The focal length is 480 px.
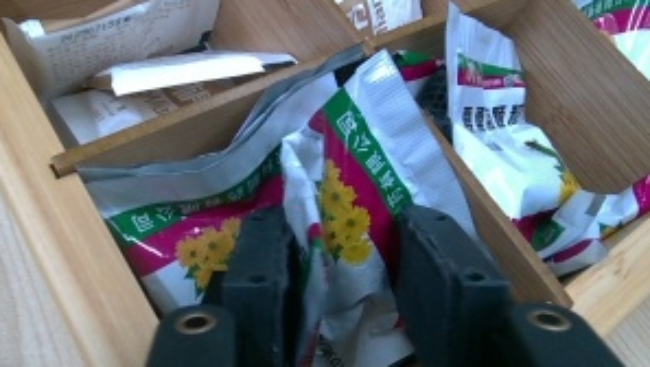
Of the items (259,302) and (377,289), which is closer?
(259,302)

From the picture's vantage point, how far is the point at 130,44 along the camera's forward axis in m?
0.140

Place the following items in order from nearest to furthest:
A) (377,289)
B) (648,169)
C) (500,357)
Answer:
1. (500,357)
2. (377,289)
3. (648,169)

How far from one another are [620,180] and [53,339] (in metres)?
0.175

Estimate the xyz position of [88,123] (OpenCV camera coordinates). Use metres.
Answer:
(-0.068, -0.017, 0.134)

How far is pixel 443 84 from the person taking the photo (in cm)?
12.1

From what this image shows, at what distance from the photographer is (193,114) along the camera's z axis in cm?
9.1

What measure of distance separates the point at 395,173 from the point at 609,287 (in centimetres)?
5.1

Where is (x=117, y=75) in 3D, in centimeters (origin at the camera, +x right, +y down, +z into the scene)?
(-5.1, -2.6, 11.4)

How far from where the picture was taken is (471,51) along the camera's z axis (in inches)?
4.93

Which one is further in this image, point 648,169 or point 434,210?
point 648,169

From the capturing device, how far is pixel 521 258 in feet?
0.324

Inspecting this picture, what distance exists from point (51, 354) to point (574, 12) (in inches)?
7.08

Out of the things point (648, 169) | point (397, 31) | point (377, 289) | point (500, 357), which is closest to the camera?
point (500, 357)

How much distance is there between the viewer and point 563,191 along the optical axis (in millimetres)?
128

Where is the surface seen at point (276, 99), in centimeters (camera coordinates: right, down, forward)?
(-1.0, -1.7, 9.9)

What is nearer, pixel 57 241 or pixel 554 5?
pixel 57 241

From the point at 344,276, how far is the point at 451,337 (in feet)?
0.070

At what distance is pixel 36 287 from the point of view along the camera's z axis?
5.46 inches

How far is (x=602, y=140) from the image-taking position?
147mm

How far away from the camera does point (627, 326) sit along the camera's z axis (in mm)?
186

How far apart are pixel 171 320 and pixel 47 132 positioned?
4.6cm

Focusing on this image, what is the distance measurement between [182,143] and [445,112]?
0.061 metres
